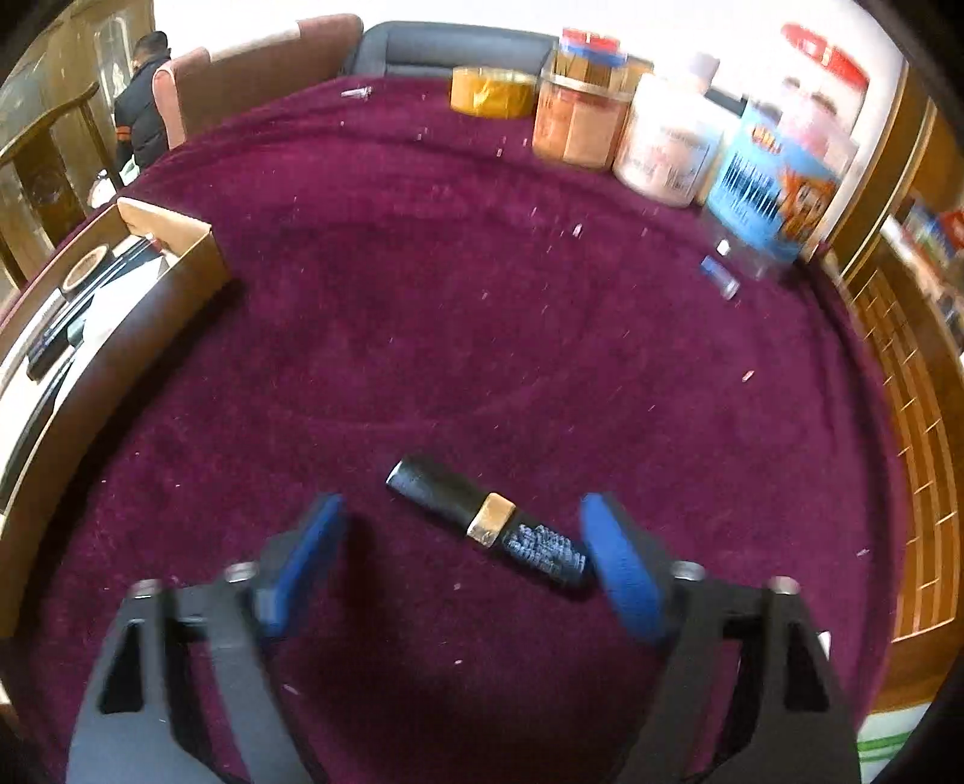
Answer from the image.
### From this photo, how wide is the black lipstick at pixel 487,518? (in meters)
0.017 meters

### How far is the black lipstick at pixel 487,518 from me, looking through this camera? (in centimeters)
11.0 centimeters

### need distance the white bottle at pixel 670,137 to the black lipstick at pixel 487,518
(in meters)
0.314 meters

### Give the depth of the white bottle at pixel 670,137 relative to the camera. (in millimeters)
213 millimeters

